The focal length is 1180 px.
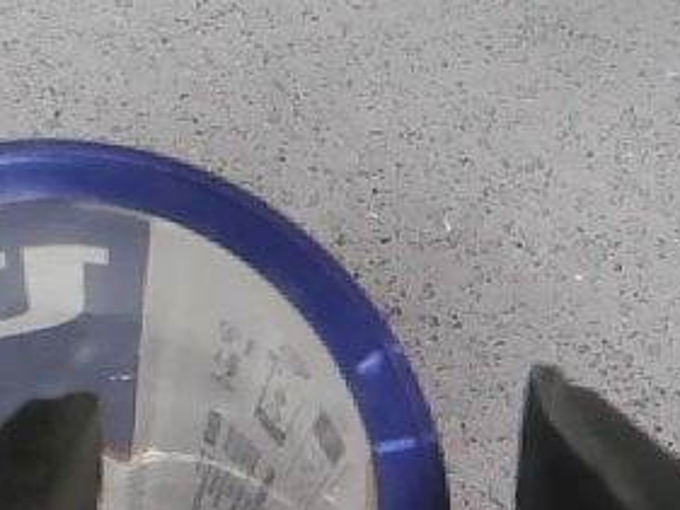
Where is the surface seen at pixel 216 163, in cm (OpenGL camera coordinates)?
(-3.9, 2.9, -37.1)

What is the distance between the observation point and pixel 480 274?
372 millimetres

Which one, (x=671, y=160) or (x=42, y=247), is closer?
(x=42, y=247)

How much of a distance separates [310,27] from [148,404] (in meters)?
0.270

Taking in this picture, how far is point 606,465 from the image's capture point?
0.100 meters

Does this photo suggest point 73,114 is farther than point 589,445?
Yes

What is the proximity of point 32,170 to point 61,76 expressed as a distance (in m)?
0.254

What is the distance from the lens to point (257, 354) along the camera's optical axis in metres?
0.136

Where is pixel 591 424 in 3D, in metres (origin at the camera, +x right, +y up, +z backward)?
(0.023, -0.015, -0.108)

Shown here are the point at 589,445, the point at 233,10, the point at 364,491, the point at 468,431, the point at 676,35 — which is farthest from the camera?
the point at 676,35

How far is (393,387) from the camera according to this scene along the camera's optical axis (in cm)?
12.7

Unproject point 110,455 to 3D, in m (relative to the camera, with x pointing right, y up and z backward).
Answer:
(-0.028, -0.024, -0.144)

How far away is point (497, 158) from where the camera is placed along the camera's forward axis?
389mm

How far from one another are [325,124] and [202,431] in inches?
9.84

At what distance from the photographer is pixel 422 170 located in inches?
15.07

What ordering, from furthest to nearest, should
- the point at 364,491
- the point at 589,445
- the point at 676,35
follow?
the point at 676,35, the point at 364,491, the point at 589,445

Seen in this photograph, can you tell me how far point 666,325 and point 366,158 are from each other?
10.7 centimetres

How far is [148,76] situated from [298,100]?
0.161ft

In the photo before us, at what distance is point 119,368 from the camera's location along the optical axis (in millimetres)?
145

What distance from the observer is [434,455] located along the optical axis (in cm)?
12.5

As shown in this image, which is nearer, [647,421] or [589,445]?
[589,445]

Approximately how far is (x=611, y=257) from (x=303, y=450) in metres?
0.265

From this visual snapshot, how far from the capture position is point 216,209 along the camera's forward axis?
0.132 m
